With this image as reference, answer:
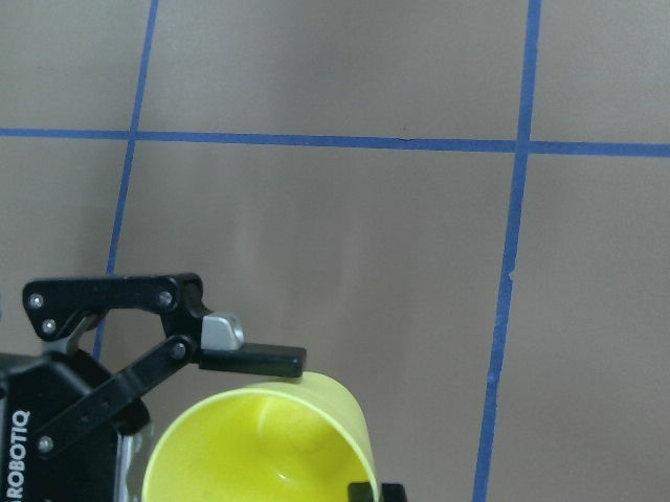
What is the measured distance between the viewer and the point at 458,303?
394 millimetres

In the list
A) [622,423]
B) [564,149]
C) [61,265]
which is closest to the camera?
[622,423]

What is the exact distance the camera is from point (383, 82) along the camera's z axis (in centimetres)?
43.6

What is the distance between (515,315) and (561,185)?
0.11 m

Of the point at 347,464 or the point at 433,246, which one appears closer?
the point at 347,464

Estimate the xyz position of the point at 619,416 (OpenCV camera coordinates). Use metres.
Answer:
(0.205, 0.121, 0.348)

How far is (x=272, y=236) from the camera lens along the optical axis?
45.8 cm

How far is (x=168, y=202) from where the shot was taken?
1.652 feet

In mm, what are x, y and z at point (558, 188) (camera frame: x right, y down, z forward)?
(175, -47, 378)

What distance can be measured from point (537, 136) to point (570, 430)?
228 mm

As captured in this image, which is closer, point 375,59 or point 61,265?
point 375,59

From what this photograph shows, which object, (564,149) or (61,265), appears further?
(61,265)

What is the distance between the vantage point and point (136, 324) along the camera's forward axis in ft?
1.64

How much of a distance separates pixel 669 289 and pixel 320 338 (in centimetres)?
27.2

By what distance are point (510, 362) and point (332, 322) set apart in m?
0.15

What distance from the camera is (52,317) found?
21.3cm

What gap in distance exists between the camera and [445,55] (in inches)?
16.52

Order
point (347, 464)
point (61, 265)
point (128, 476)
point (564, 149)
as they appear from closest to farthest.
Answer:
point (128, 476)
point (347, 464)
point (564, 149)
point (61, 265)

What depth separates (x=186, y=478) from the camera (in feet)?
0.63

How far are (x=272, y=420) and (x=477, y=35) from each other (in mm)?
356

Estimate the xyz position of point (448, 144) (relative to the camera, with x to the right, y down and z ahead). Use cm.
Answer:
(9.6, -8.9, 41.1)

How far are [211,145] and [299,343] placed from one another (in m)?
0.22

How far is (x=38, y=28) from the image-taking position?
1.958 feet
